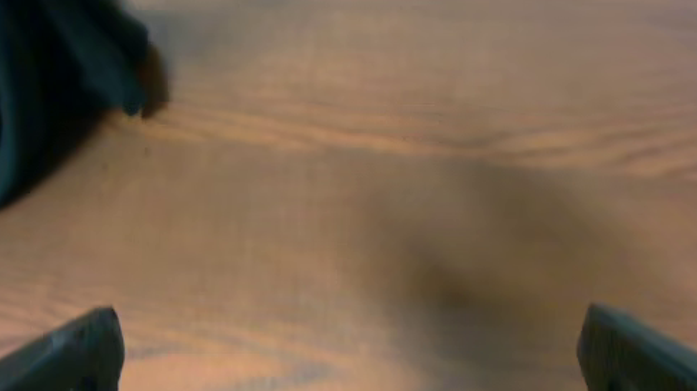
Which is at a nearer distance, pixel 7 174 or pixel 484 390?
pixel 484 390

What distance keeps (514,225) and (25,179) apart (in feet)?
1.370

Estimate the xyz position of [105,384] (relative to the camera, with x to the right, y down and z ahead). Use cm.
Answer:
(-4.8, 3.8, 9.4)

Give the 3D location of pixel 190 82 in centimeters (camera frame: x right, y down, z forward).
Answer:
(-15.8, -11.4, 45.9)

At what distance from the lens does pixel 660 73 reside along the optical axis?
436 mm

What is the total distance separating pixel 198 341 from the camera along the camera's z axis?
32.9 cm

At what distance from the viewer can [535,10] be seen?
1.610ft

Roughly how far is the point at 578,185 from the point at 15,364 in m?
0.390

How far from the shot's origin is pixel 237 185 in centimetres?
39.4

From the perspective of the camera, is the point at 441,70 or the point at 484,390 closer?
the point at 484,390

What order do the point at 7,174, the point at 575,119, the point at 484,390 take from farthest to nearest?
1. the point at 575,119
2. the point at 7,174
3. the point at 484,390

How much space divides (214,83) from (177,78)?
4.1cm

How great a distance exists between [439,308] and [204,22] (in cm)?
39.3

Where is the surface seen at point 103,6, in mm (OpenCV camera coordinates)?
(-211, -163, 390)

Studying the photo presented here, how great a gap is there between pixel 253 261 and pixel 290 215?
47mm

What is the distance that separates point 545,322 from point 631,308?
0.203 feet

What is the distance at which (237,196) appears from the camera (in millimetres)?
388

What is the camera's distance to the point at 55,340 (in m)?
0.081

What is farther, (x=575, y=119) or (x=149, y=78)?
(x=149, y=78)

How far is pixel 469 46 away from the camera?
1.530 feet

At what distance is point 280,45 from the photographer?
0.480 meters

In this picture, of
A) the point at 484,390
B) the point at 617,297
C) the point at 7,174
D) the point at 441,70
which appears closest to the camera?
the point at 484,390

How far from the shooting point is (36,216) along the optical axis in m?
0.386
